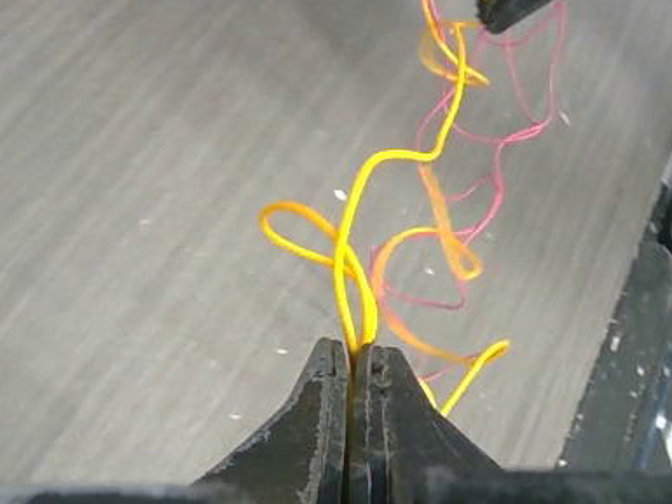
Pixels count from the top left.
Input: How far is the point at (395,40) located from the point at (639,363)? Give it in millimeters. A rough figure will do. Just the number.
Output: 251
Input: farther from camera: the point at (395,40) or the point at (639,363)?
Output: point at (639,363)
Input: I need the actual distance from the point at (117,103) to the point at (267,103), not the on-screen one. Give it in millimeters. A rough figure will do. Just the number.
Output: 69
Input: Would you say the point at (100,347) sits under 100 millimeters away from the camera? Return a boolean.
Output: false
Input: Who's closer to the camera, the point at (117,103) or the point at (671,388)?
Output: point at (117,103)
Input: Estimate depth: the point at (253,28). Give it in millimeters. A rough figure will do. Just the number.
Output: 347
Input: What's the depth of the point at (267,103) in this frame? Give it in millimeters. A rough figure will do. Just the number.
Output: 344
